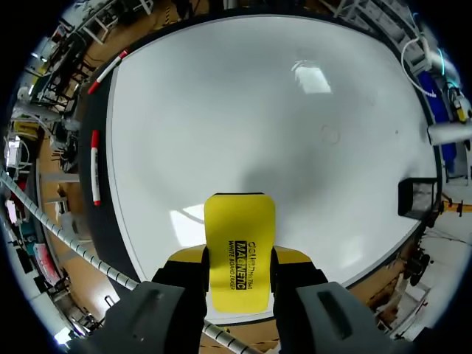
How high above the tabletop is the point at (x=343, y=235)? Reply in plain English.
Measured up from the tabletop, the point at (x=343, y=235) is at 0.0 centimetres.
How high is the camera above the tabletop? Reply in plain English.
The camera is 19.4 centimetres above the tabletop.
